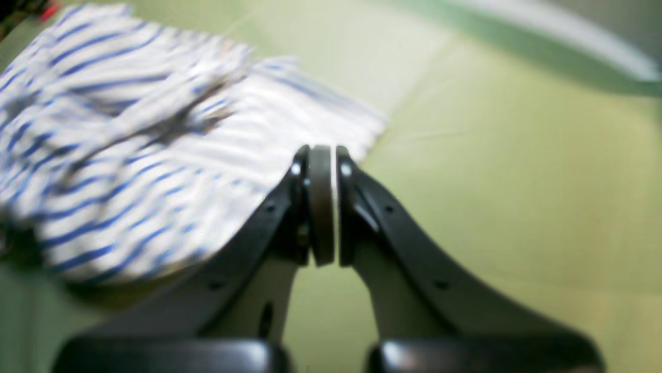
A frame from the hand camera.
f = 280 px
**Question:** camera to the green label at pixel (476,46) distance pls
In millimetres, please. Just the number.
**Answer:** not in frame

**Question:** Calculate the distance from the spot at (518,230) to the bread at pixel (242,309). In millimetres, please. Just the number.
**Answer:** not found

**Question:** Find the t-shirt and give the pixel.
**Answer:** (155,156)

